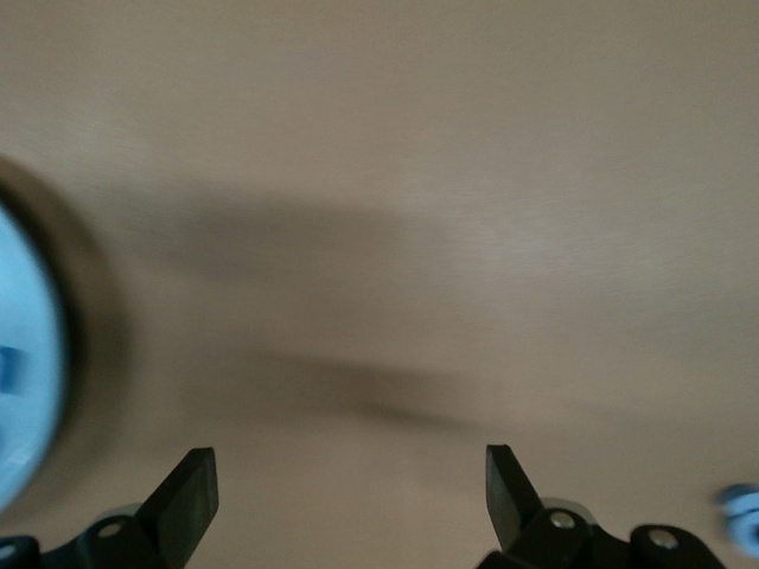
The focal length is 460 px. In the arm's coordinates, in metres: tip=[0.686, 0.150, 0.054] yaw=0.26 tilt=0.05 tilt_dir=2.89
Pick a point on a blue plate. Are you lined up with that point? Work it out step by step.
Blue plate: pixel (32, 323)
Where the gripper would land: (363, 399)
Error right in the picture: about -0.157 m
Error up in the picture: about 0.040 m
Picture right, in the arm's axes = (cos(yaw), sin(yaw)) = (cos(0.26), sin(0.26)) = (0.966, 0.257)
Picture up, in the arm's axes = (-sin(yaw), cos(yaw)) = (-0.257, 0.966)
Move = error right * picture right + error up * picture up = -0.157 * (0.966, 0.257) + 0.040 * (-0.257, 0.966) = (-0.162, -0.002) m
Target = tip + move = (0.686, 0.150) + (-0.162, -0.002) = (0.524, 0.148) m
Length of the move = sqrt((-0.162)^2 + (-0.002)^2) = 0.162 m
Lined up (within 0.02 m)? 0.162 >= 0.02, so no
